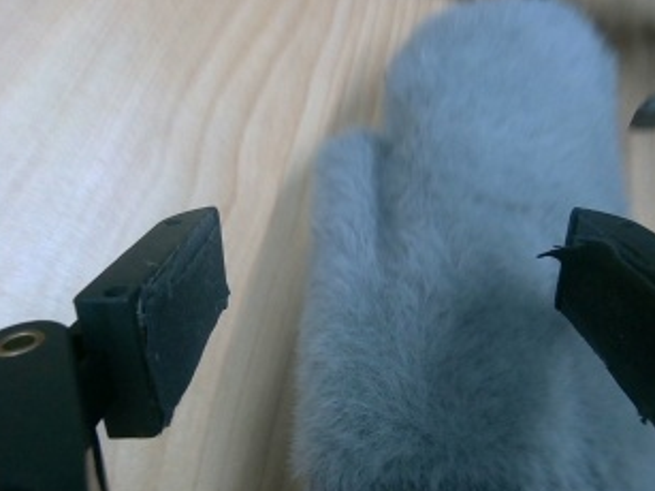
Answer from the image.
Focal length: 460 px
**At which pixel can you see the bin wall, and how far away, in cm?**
not in this picture

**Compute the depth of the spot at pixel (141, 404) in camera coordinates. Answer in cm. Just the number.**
7.7

